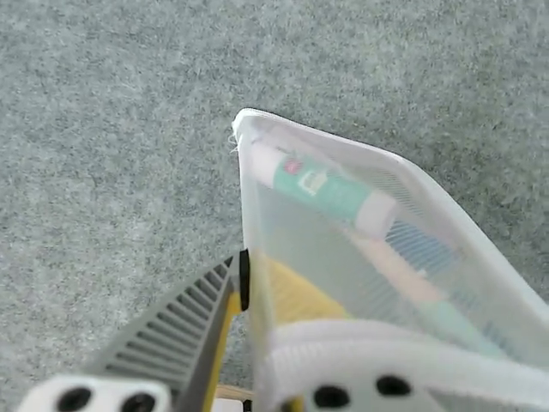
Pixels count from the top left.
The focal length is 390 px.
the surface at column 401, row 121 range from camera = 256 millimetres
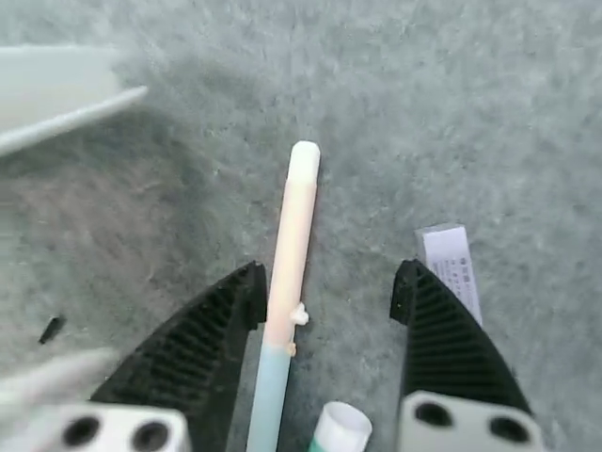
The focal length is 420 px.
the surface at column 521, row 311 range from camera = 163 millimetres
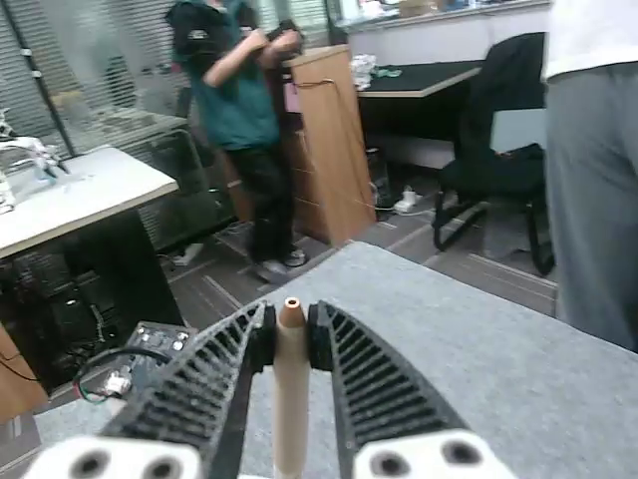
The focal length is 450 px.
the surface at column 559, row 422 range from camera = 429 millimetres
